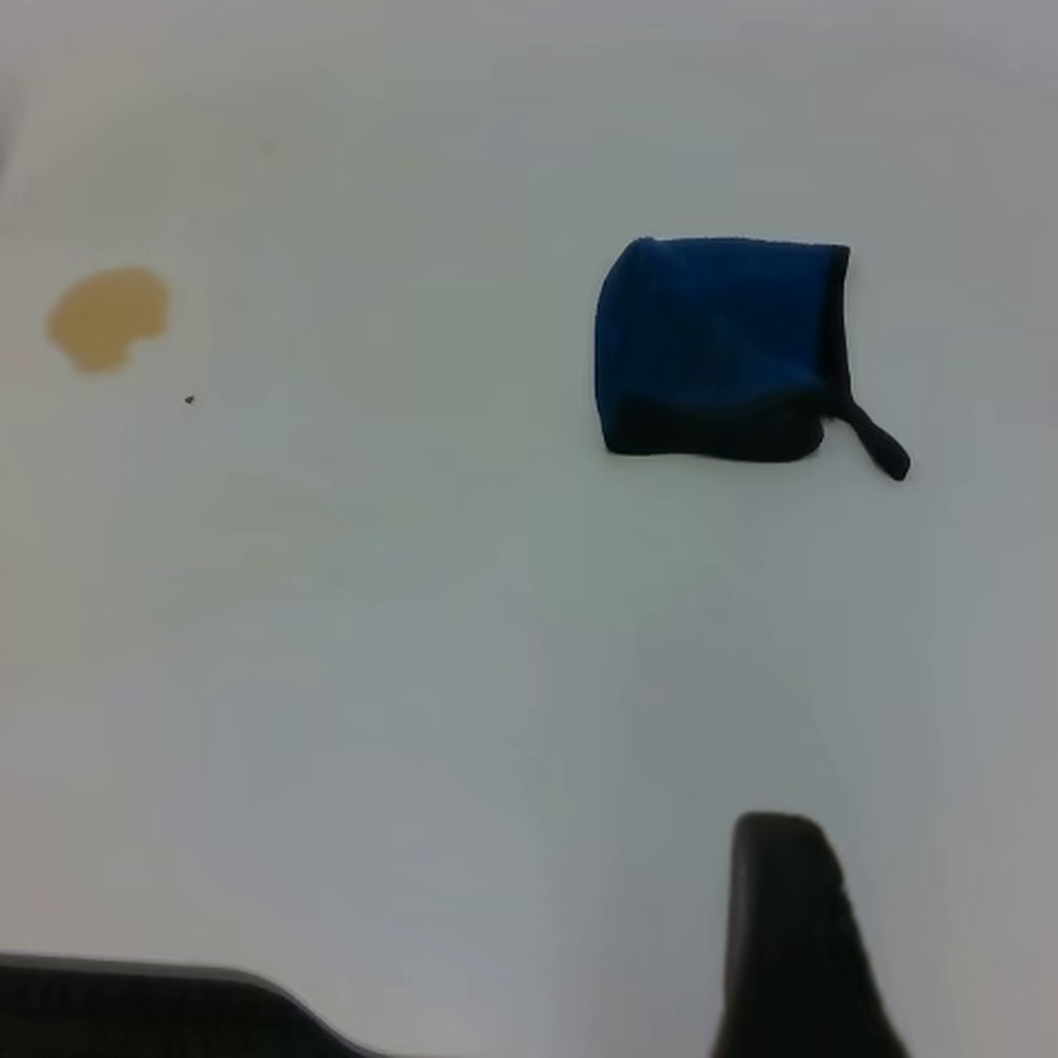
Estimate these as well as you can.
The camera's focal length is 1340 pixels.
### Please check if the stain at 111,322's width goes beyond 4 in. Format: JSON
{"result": false}

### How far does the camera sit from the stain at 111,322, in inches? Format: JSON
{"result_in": 24.5}

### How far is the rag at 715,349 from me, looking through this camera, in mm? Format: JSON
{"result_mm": 608}

